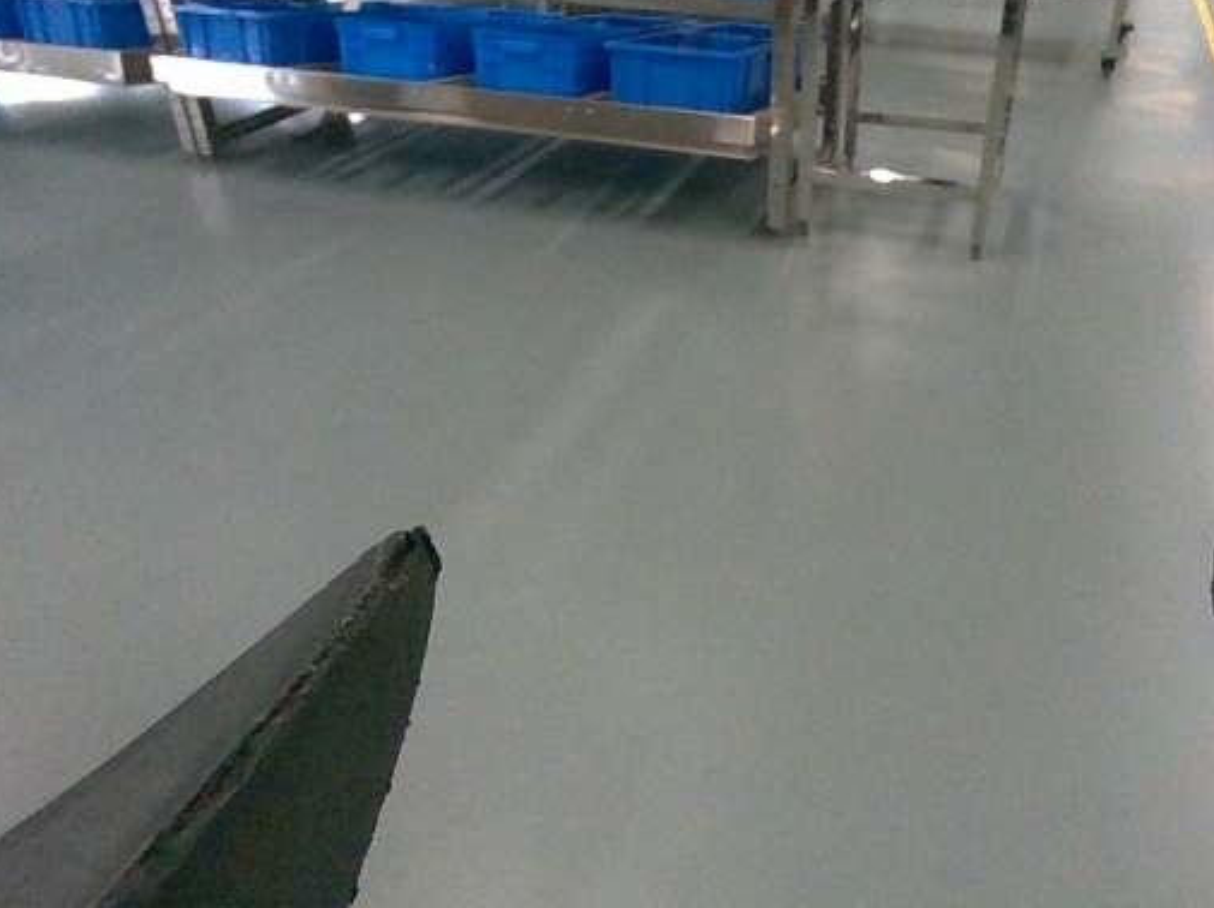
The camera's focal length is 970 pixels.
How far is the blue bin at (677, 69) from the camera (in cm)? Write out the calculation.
True size ~ 40.4 cm
Opposite edges: (611, 69), (770, 69)
Apparent size = 770 - 611 = 159 px
Depth = focal length * true size / apparent size = 970 * 40.4 / 159 = 246.5 cm
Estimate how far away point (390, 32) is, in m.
2.649
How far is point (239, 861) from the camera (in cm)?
6.8
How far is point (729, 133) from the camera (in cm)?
238.9
